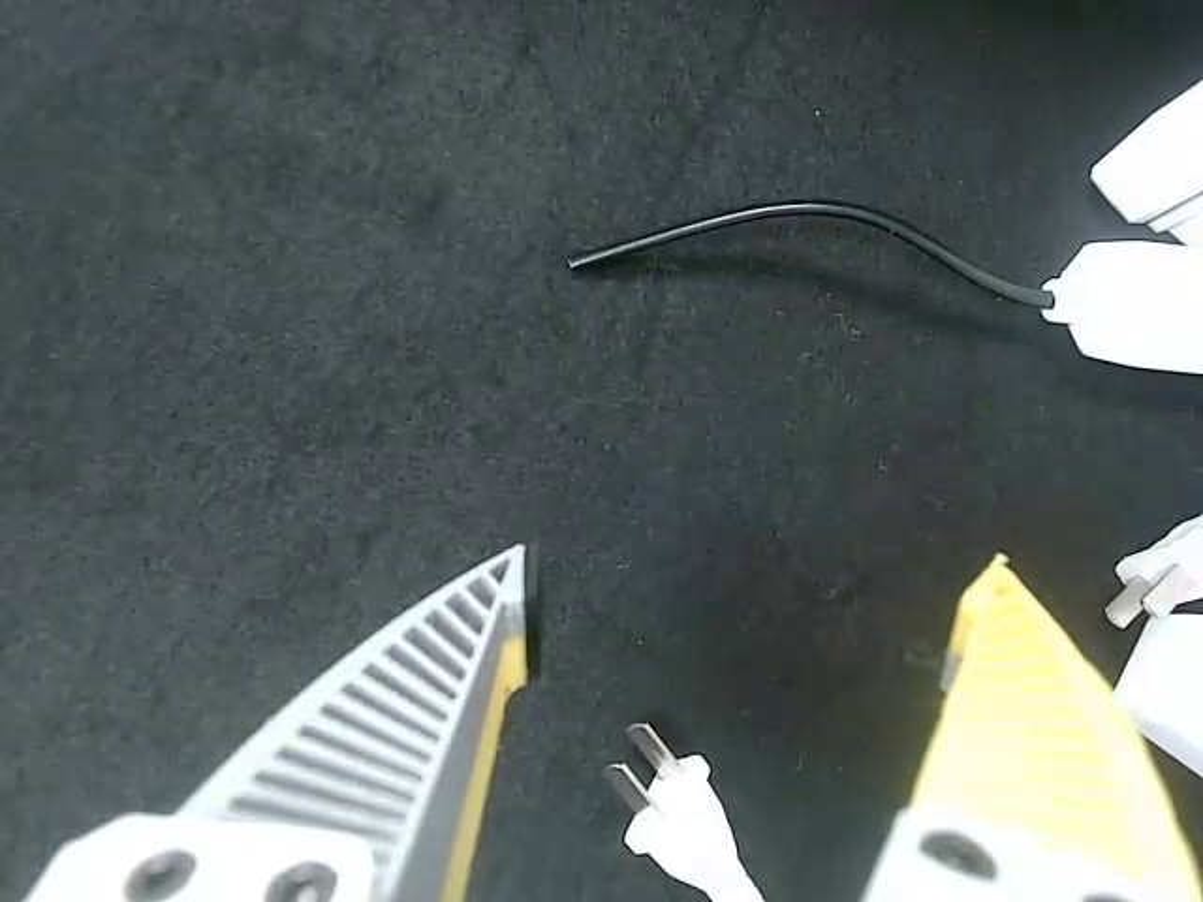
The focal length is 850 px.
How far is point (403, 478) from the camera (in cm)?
20.4
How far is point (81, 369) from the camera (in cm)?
20.2
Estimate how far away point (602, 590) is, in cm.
20.4
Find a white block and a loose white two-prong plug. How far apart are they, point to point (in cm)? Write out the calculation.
White block: pixel (1138, 301), depth ≈ 21.2 cm
Loose white two-prong plug: pixel (671, 829), depth ≈ 18.5 cm
Offset in the image plane ≈ 16.7 cm
Depth offset = 21.2 - 18.5 = 2.7 cm
Distance = √(offset in the image plane² + depth offset²) = √(16.7² + 2.7²) = 16.9 cm
